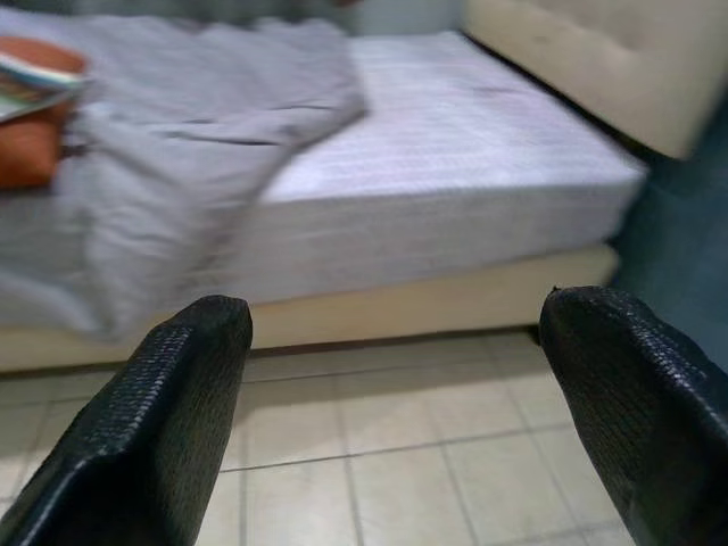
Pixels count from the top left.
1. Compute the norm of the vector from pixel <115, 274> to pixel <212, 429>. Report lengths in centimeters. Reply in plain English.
Measured in 3D, the distance from pixel <115, 274> to pixel <212, 429> is 64.6cm.
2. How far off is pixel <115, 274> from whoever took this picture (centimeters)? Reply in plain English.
Measured from the camera, pixel <115, 274> is 63.6cm away.
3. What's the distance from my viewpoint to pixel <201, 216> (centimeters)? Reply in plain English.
The z-distance from the camera to pixel <201, 216> is 65.6cm.
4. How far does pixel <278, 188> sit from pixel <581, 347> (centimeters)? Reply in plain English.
Going straight from pixel <581, 347> to pixel <278, 188> covers 68.1cm.
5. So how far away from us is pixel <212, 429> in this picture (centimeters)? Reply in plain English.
From the viewpoint of this photo, pixel <212, 429> is 7.8cm away.
